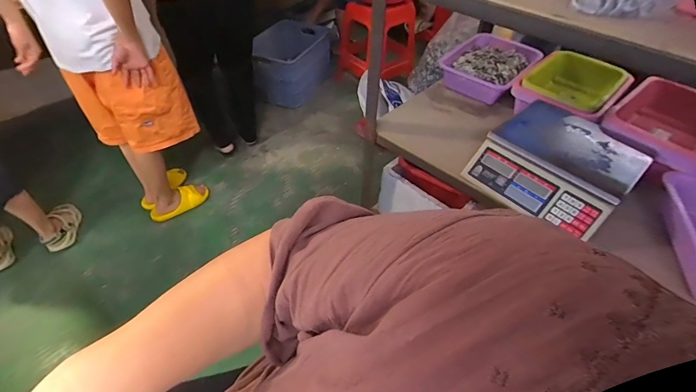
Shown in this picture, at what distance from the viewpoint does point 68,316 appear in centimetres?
114.4

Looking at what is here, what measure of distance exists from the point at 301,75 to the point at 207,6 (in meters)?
0.628

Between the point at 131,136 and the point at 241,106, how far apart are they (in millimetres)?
574

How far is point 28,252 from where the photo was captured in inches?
51.90

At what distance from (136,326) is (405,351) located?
175 mm

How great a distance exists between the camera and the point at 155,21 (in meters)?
1.254

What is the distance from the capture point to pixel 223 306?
265 mm

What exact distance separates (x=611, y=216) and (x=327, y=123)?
1.452 metres

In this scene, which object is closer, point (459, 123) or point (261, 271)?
point (261, 271)

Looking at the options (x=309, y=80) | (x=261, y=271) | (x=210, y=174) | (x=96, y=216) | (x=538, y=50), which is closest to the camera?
(x=261, y=271)

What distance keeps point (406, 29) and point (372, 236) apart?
82.70 inches

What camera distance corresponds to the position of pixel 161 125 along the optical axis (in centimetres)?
116.7

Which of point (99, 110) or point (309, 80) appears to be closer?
point (99, 110)

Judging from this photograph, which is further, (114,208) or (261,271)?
(114,208)

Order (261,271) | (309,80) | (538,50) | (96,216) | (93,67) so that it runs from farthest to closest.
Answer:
(309,80), (96,216), (538,50), (93,67), (261,271)

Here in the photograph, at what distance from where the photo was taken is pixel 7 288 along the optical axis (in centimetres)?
127.1

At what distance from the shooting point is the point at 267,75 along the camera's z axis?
1.880 metres

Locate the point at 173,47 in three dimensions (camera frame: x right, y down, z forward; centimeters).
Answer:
(-67.2, -57.0, 134.8)

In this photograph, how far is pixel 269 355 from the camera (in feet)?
0.961

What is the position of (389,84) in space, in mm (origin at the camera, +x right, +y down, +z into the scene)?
(212, -562, 1771)

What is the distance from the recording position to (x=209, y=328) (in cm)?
25.7

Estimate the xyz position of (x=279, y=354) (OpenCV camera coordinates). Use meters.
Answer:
(-0.059, 0.135, 0.298)

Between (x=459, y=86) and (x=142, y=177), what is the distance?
1.184 m
